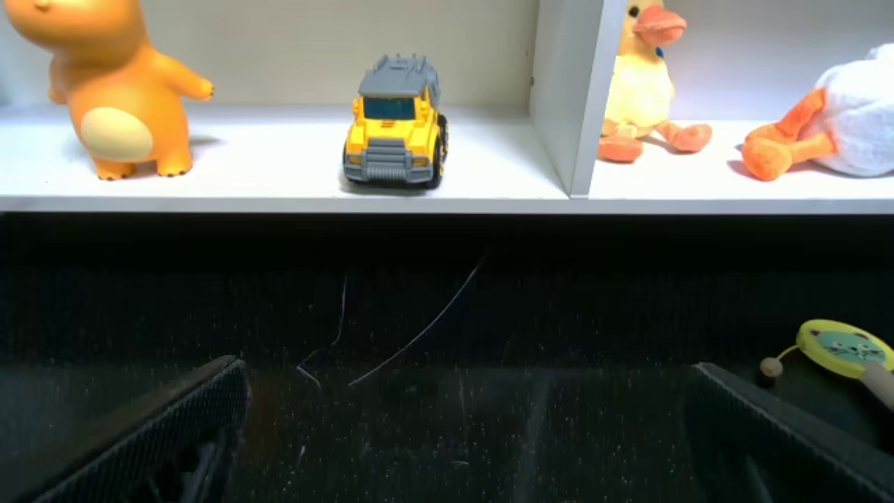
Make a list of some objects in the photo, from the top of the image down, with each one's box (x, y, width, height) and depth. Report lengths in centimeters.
orange dinosaur toy: [6, 0, 208, 180]; 27.9 cm
yellow plush duck: [599, 0, 113, 162]; 33.6 cm
white plush toy: [743, 43, 151, 137]; 29.5 cm
yellow toy truck: [342, 54, 106, 135]; 27.0 cm

